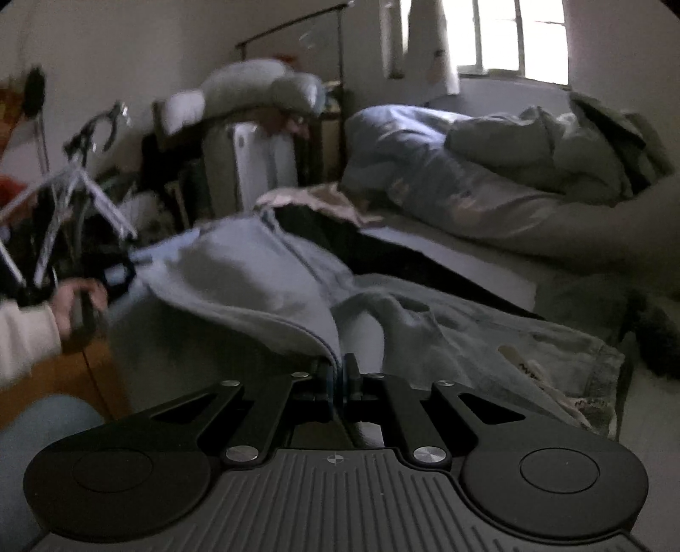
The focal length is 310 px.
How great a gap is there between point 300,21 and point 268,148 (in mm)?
852

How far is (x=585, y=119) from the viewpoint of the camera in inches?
19.79

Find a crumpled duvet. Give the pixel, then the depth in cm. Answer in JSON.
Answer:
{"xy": [488, 161], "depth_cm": 72.5}

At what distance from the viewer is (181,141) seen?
131.5cm

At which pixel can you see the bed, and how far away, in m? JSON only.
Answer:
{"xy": [502, 263], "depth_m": 0.640}

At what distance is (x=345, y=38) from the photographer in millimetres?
1235

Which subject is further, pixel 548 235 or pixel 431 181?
pixel 431 181

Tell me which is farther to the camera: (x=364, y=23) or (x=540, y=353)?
(x=364, y=23)

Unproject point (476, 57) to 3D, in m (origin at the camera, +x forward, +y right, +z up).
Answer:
(1.040, 0.615, 1.014)

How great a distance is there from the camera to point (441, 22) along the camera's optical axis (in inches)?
36.77

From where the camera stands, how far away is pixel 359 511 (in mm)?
42

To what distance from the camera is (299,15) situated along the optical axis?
130.8 cm

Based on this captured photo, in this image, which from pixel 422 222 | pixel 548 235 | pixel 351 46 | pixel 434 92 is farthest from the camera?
pixel 351 46

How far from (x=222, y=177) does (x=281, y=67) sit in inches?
22.55

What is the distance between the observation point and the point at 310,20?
48.01 inches

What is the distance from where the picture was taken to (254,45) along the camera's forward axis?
1.55 m

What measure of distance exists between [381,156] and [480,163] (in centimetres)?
30.9

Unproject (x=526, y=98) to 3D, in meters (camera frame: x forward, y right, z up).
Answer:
(0.931, 0.746, 0.744)

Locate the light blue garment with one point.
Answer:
(237,271)

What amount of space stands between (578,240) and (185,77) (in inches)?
83.25
